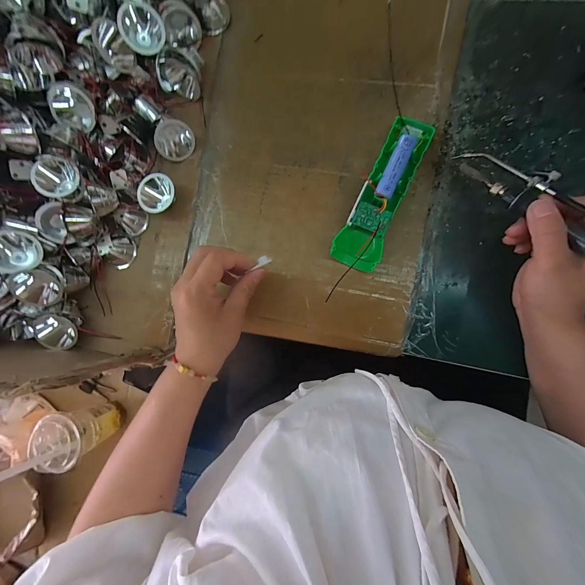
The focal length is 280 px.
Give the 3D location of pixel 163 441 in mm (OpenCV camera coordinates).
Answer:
(-109, 125, 237)

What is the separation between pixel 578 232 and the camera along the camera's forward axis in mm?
227

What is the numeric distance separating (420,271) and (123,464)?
1.108ft

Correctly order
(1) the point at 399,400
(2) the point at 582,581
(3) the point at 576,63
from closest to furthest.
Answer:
(2) the point at 582,581, (1) the point at 399,400, (3) the point at 576,63

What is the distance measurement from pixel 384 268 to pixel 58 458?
1.887 feet

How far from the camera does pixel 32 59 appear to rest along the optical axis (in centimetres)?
27.1

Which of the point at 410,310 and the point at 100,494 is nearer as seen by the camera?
the point at 100,494

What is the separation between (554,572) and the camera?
0.449 feet

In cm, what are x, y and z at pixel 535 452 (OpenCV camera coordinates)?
(16.2, 10.7, 18.8)

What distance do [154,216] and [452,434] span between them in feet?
1.203

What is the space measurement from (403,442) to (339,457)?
0.044 metres

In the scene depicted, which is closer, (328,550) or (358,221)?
(328,550)

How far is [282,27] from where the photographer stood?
12.47 inches

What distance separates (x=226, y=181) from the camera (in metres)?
0.334

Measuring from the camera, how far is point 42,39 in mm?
266

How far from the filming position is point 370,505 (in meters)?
0.161

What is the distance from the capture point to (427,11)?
287 millimetres

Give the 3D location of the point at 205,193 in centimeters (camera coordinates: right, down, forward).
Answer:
(-10.4, -11.8, 33.6)

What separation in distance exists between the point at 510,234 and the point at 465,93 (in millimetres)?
158

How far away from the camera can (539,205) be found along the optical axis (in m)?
0.228

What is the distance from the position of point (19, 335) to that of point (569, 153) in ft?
2.008

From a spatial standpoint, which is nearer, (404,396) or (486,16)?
(404,396)

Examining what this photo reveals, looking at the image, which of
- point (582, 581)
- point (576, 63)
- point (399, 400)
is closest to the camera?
point (582, 581)
